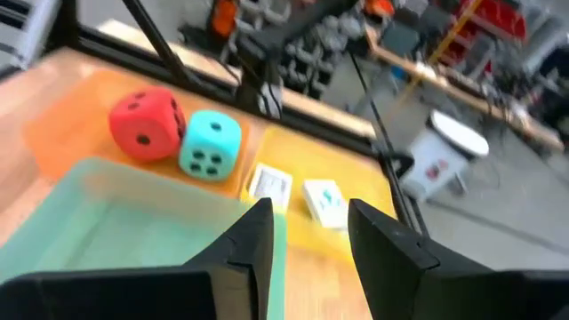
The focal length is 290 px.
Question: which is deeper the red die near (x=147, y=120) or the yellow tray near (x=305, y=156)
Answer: the yellow tray

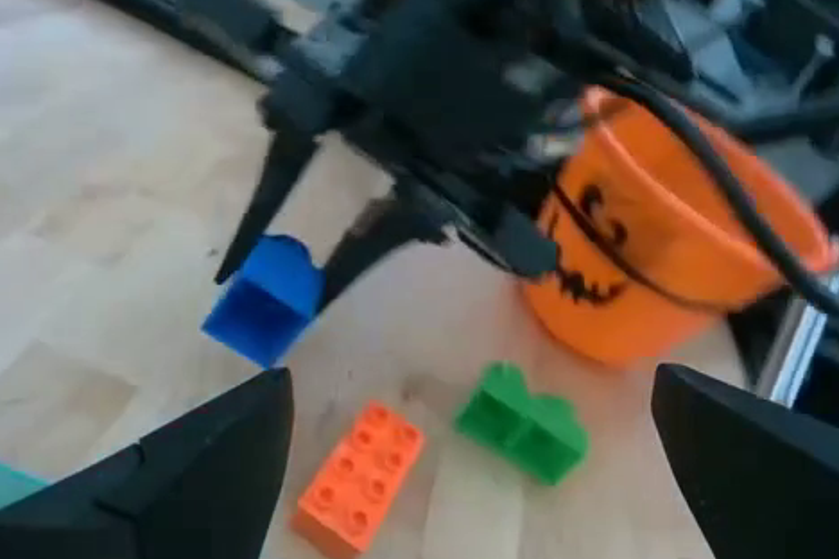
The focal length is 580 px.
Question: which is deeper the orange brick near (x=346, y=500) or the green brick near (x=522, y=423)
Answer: the green brick

